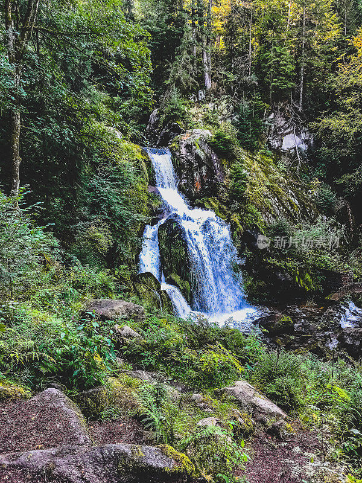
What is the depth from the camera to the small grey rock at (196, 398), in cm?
378.8
